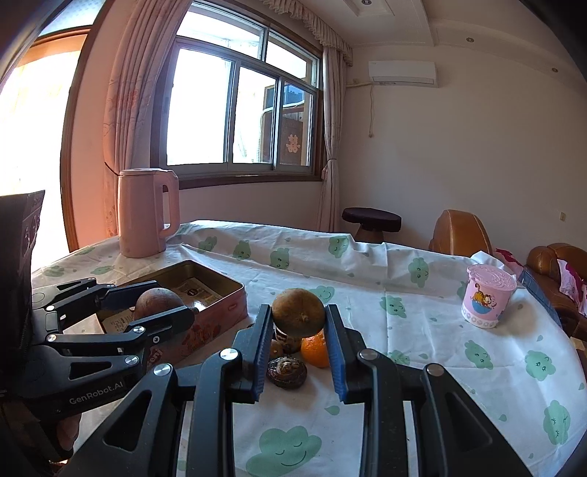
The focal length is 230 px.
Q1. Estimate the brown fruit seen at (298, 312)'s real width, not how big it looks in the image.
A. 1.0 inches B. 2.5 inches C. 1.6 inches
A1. A

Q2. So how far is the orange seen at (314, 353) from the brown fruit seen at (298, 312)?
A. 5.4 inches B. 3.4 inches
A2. A

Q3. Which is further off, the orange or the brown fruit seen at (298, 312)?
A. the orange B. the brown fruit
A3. A

